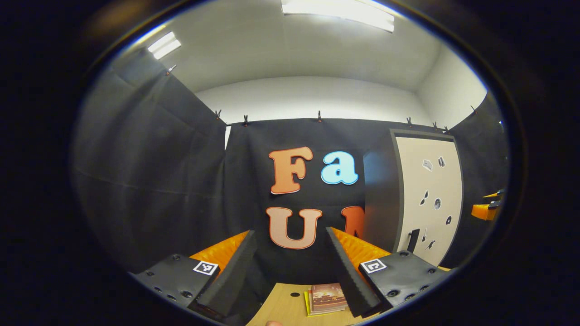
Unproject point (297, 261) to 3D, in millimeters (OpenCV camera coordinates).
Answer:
(46, 696, 735)

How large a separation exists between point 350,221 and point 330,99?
5.257 ft

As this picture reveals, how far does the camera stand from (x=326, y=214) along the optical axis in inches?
30.87

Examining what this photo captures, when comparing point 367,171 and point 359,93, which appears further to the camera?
point 359,93

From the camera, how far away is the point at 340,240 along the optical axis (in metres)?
0.120

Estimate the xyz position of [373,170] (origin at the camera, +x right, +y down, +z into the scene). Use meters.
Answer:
(0.363, 0.025, 0.562)

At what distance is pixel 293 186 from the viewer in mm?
877

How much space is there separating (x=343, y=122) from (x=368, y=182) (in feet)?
1.887

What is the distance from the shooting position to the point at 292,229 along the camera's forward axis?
0.802m

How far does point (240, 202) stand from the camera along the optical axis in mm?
899

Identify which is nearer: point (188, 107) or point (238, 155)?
point (188, 107)

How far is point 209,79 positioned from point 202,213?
2.475m

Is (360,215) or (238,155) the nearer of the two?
(360,215)

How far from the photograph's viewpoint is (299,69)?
1771 mm

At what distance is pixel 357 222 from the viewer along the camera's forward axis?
71.4cm

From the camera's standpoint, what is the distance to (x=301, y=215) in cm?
81.1

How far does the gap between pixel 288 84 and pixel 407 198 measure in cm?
209.8

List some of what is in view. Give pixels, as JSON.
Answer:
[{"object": "wooden worktop", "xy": [281, 308]}, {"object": "cabinet door", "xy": [428, 194]}]
